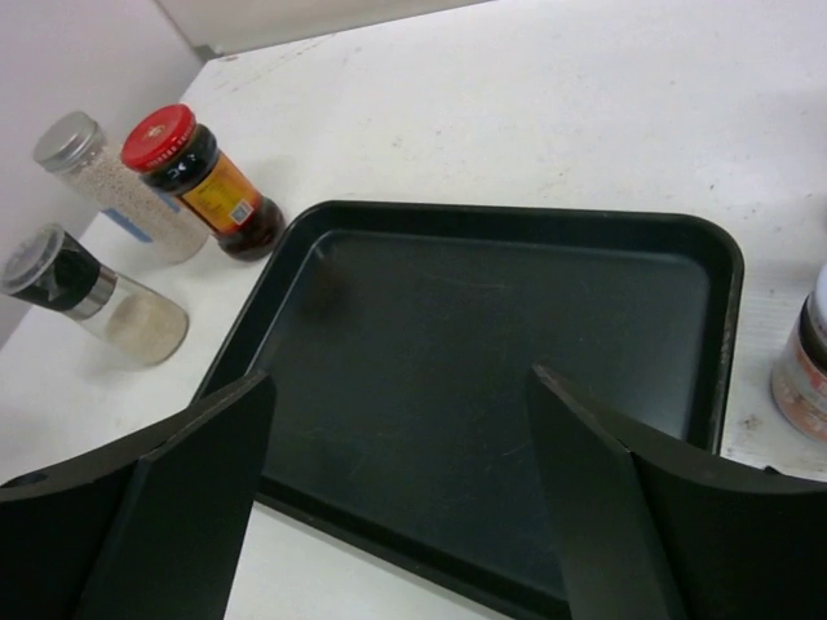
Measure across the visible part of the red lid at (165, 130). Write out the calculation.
Physical span ≈ 6.4 cm
Opposite edges: (129, 167), (188, 107)
Span in the image = √((188 − 129)² + (167 − 107)²) = 84 px
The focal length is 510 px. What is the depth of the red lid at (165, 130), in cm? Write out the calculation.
Distance = focal length × physical span ÷ span in the image = 510 × 6.4 ÷ 84 = 38.9 cm
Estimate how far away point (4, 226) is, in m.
0.623
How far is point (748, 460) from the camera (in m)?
0.249
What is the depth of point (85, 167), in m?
0.422
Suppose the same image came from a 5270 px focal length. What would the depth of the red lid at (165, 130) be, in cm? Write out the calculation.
Distance = focal length × physical span ÷ span in the image = 5270 × 6.4 ÷ 84 = 401.5 cm
